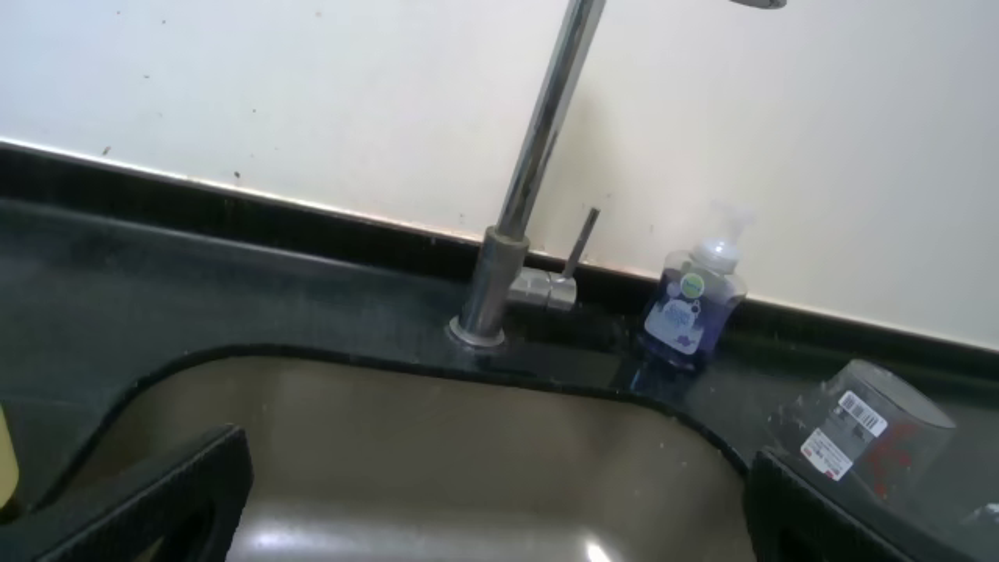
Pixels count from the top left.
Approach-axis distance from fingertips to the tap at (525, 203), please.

About 0.295 meters

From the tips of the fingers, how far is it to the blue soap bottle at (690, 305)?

About 0.418 meters

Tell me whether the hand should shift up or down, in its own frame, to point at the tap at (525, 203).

Down

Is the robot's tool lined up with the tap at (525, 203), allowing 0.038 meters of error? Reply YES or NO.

NO

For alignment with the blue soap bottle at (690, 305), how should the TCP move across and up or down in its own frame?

Right by 0.173 meters; down by 0.168 meters

